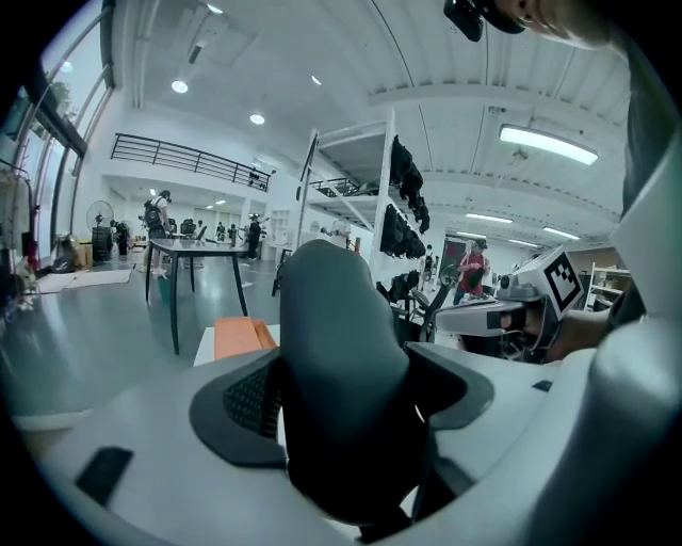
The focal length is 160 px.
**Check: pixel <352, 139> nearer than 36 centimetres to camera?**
no

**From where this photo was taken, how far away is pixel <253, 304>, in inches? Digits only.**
78

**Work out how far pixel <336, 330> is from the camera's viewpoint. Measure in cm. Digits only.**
9

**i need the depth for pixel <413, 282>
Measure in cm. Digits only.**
189

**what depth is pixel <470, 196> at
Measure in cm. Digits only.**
329

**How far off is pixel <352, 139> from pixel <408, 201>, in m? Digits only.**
0.69

